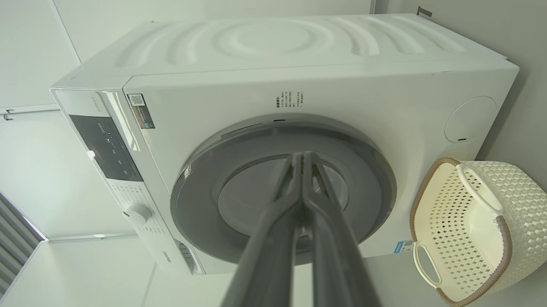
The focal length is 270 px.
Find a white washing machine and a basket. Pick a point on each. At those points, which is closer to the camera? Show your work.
White washing machine: at (203, 97), depth: about 41.2 cm
Basket: at (487, 235), depth: about 59.5 cm
Comparison: 41.2 < 59.5
Closer: white washing machine
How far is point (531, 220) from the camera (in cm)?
40.4
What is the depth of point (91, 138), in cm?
43.6
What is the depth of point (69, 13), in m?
0.859
